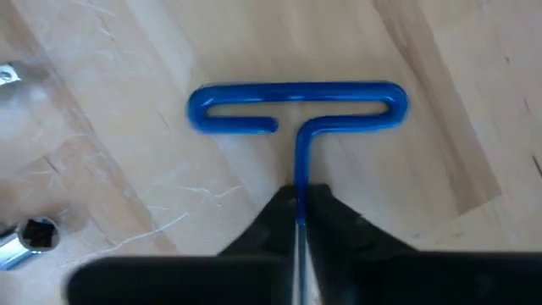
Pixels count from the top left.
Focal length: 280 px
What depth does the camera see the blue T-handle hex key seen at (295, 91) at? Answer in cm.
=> 8.0 cm.
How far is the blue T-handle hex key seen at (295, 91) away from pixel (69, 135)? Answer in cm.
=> 6.8 cm.
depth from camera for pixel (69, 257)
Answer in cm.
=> 9.0 cm.
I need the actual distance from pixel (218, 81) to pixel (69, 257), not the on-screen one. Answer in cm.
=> 7.6 cm.
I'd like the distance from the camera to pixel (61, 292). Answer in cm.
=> 9.3 cm.
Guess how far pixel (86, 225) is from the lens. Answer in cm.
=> 8.7 cm.
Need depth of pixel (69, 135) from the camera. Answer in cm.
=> 8.1 cm.
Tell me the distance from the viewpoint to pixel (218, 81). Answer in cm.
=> 7.9 cm.
